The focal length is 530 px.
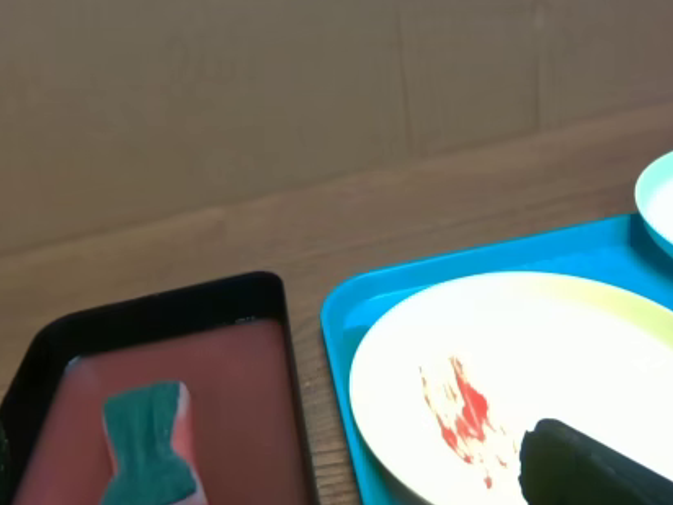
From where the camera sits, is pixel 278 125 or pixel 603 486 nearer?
pixel 603 486

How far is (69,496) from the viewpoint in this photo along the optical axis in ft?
0.936

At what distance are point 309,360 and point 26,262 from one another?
40.5 cm

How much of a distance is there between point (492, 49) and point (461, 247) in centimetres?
26.4

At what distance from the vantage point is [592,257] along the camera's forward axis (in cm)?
41.1

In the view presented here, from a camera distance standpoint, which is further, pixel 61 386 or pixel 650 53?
pixel 650 53

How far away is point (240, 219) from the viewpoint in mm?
572

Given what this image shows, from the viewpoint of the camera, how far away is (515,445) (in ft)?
0.916

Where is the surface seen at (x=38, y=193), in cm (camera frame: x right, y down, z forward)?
(-34.8, -6.9, 58.0)

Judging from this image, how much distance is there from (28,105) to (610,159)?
1.963 ft

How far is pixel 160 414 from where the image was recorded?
0.297m

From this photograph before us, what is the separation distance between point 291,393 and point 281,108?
13.86 inches

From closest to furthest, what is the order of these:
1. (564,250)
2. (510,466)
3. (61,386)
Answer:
(510,466) → (61,386) → (564,250)

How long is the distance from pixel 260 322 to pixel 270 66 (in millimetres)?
299

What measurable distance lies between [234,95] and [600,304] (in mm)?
405

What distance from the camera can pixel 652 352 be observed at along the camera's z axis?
0.314 m

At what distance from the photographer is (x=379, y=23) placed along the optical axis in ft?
1.841

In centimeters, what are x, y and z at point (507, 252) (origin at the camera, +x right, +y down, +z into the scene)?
(12.6, 0.0, 41.9)

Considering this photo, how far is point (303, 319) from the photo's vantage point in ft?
1.323

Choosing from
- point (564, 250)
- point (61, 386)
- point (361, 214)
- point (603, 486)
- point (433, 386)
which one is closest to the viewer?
point (603, 486)

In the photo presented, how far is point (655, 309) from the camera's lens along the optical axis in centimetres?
32.1

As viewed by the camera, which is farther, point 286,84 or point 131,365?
point 286,84

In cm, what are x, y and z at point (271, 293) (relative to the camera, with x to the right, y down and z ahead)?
(-4.9, 3.0, 39.1)
